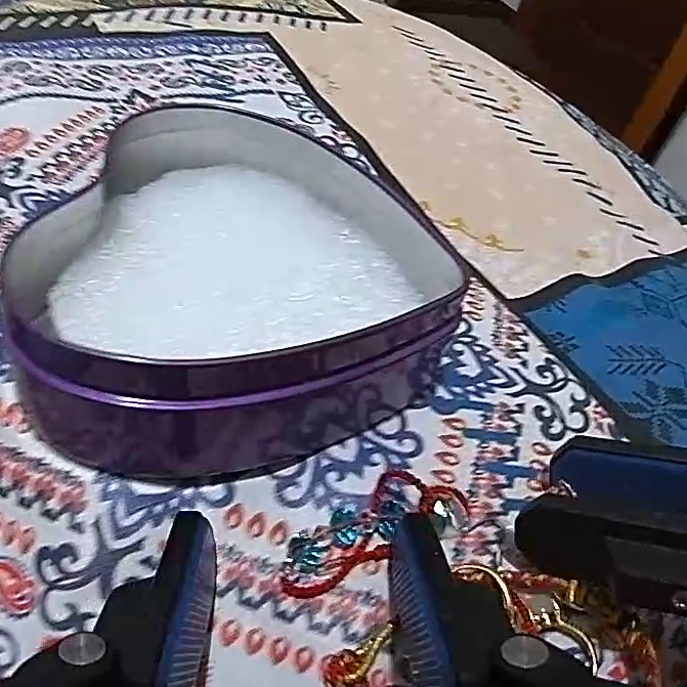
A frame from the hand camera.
**Question:** open gripper how much for the purple heart-shaped box? (Unit: centimetres) Number only.
**Answer:** 8.9

